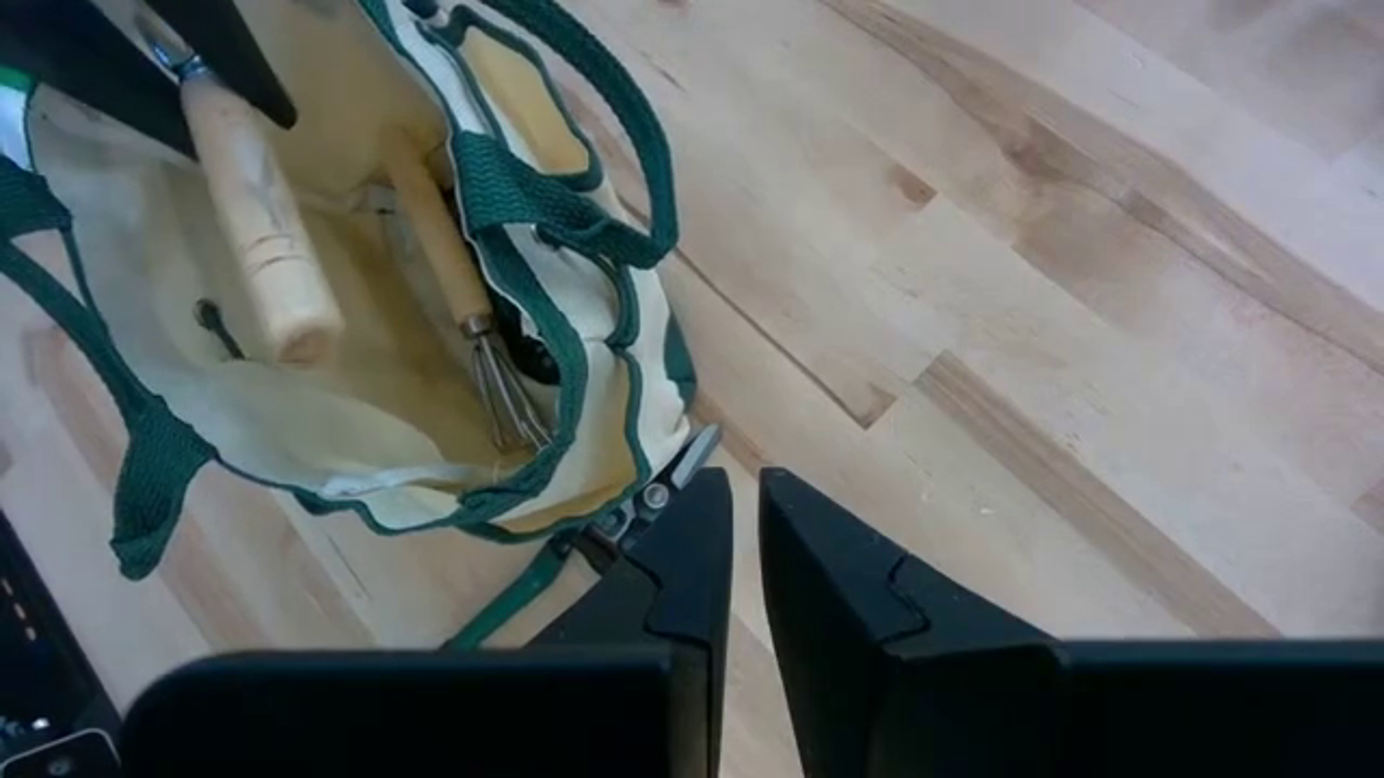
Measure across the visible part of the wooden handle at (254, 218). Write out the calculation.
Physical span ~ 1.7 cm
Opposite edges: (223, 231), (294, 203)
Span in the image = sqrt((294 - 223)**2 + (231 - 203)**2) = 76 px
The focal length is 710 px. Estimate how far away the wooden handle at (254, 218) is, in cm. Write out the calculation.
Distance = focal length * physical span / span in the image = 710 * 1.7 / 76 = 15.9 cm
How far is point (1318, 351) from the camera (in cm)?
23.7
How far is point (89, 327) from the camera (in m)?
0.19
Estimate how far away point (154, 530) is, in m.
0.17
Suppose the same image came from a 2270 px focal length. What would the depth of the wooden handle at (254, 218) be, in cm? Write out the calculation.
Distance = focal length * physical span / span in the image = 2270 * 1.7 / 76 = 50.8 cm
